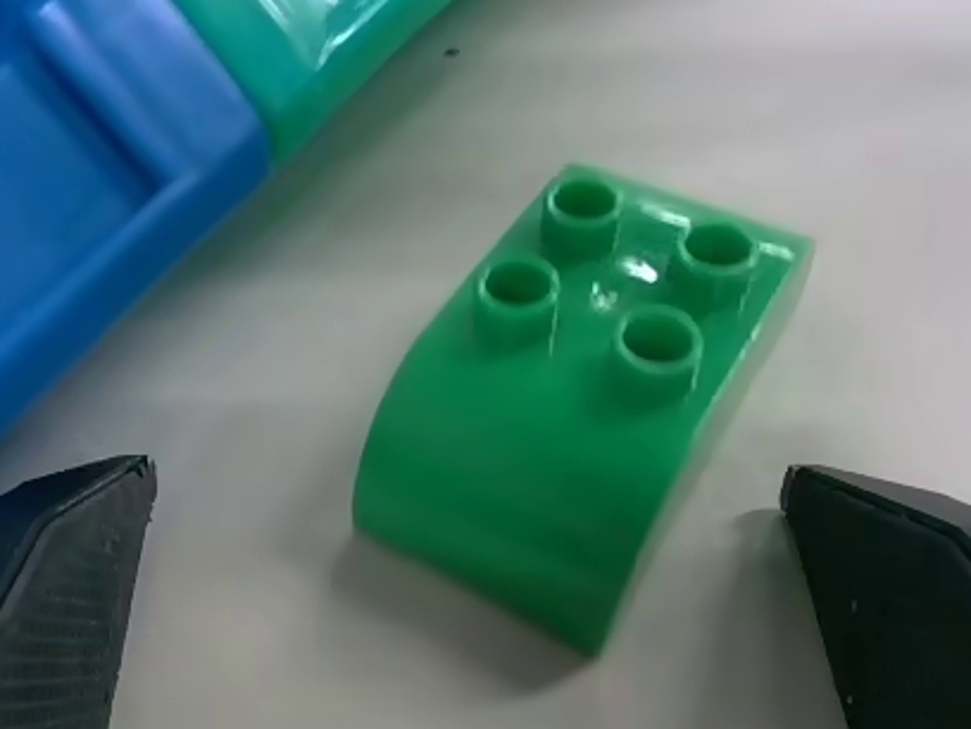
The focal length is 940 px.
Does the larger green block at pixel (553, 408) have a width larger than 2 centimetres?

yes

From where this photo was taken, how far away is the larger green block at pixel (553, 408)? Answer in centimetres. Reply in plain English.

It's roughly 9.3 centimetres from the lens.

Looking at this picture, how long is the larger green block at pixel (553, 408)? Answer in centimetres. Reply in plain English.

I'd guess 5.0 centimetres.

